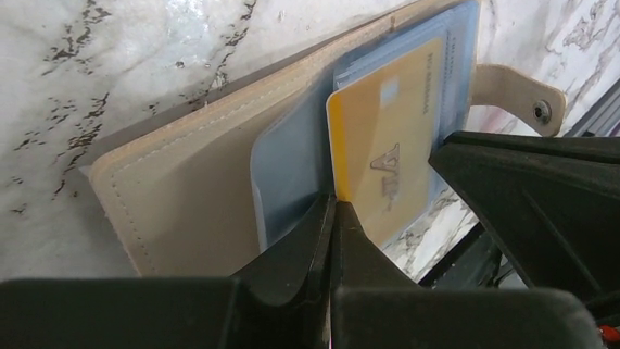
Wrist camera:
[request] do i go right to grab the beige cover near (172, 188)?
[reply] No.
